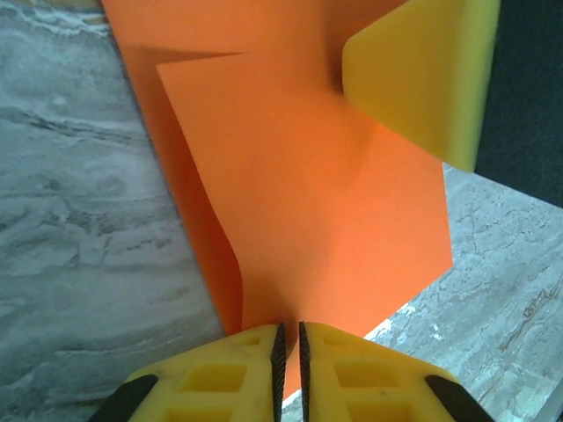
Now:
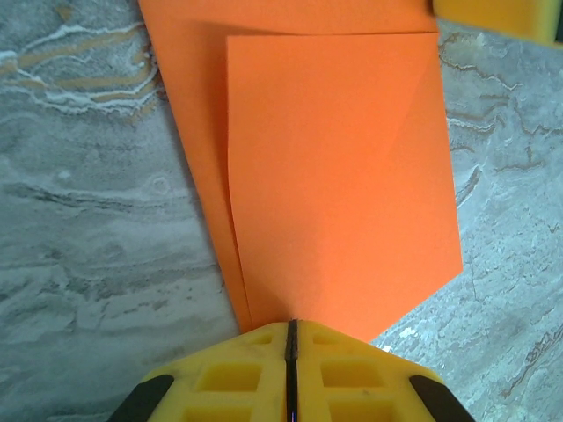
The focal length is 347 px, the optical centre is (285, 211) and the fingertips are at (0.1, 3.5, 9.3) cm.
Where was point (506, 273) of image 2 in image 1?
[505, 229]
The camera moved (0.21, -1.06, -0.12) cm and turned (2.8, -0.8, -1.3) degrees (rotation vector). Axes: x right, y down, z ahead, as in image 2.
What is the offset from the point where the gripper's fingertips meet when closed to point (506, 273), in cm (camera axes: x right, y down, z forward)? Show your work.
Match in image 1: (505, 229)
Lens distortion: small
Corrected for the turn = (505, 229) rotated by (-2.8, 0.8, 1.3) degrees = (512, 251)
Disparity in y = 251 − 273 = -22 px
Pixels from centre = 251 − 211 = 40 px
Depth = (focal length × move down − pixels from centre × move ahead) ÷ disparity = (347 × (-1.06) − 40 × (-0.12)) ÷ (-22) = (-367.82 − (-4.8)) ÷ (-22) = -363.02 ÷ (-22) = 16.5 cm
Right of the camera = (x − centre x) × depth ÷ focal length = (506 − 285) × 16.5 ÷ 347 = 10.5 cm
Down from the camera = (y − centre y) × depth ÷ focal length = (273 − 211) × 16.5 ÷ 347 = 2.9 cm
From the fingertips = (right, down, depth) − fingertips = (10.5, 2.9, 16.5) − (0.1, 3.5, 9.3) = (10.4, -0.6, 7.2) cm
Would the fingertips close on that exact spot? no
